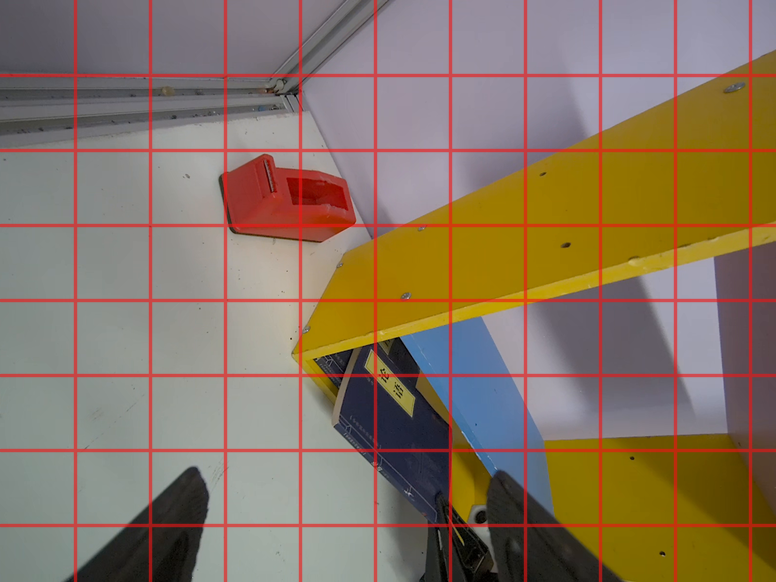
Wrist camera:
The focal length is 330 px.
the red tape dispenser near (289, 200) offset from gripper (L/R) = 6.1 centimeters to the left
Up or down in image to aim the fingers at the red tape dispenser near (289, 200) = Up
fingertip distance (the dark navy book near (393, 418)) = 29.6 centimeters
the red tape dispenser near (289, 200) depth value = 35.4 centimeters
